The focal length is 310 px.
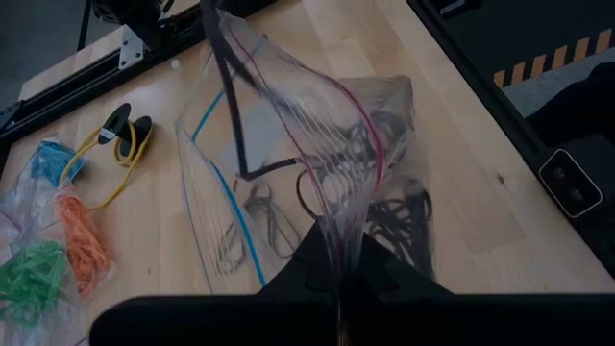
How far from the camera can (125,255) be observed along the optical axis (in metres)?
0.368

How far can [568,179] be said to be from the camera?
21.3 centimetres

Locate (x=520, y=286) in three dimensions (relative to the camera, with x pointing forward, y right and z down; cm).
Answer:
(22.6, 15.4, 8.1)

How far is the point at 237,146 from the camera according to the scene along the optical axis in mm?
373

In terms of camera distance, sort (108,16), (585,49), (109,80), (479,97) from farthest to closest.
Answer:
(585,49) → (109,80) → (108,16) → (479,97)

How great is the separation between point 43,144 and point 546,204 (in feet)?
2.111

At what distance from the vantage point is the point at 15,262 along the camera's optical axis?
354 millimetres

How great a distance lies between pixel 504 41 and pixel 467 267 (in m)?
1.133

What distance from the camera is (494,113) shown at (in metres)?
0.286

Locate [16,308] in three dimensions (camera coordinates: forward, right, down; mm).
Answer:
(357, -338, 153)

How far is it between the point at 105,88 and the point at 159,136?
0.642 ft

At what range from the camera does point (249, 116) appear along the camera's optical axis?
1.260ft

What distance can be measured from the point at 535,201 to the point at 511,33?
1111 millimetres

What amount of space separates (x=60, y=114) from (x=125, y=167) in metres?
0.242

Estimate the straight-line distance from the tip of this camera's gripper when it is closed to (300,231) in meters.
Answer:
0.195

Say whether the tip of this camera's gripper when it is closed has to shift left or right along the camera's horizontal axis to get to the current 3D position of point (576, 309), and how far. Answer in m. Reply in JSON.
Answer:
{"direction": "right", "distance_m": 0.021}

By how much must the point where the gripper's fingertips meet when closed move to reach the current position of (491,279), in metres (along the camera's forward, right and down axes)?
(0.124, 0.128, 0.059)

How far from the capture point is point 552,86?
3.229 feet

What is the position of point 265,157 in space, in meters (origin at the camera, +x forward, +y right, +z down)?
(0.351, -0.050, -0.021)

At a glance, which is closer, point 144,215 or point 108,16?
point 144,215

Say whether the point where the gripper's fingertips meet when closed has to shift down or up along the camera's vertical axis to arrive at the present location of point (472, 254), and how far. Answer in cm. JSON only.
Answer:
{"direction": "down", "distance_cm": 4.3}

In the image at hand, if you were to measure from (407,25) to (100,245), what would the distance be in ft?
1.493

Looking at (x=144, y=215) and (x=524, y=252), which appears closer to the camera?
(x=524, y=252)

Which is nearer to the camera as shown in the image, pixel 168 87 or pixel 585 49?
pixel 168 87

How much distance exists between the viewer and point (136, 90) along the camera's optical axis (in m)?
0.506

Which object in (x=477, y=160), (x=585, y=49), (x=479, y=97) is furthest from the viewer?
(x=585, y=49)

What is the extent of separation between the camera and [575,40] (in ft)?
3.256
